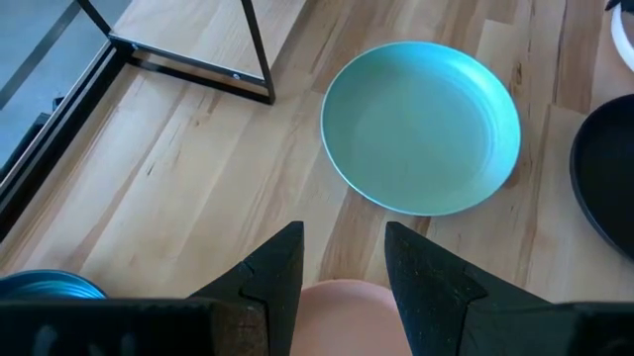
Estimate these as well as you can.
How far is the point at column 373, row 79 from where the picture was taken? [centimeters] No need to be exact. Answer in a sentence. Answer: The point at column 373, row 79 has a depth from the camera of 37 cm.
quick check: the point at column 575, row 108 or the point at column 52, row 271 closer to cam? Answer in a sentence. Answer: Between the point at column 52, row 271 and the point at column 575, row 108, the nearer to the camera turns out to be the point at column 52, row 271.
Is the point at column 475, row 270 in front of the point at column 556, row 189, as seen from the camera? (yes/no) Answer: Yes
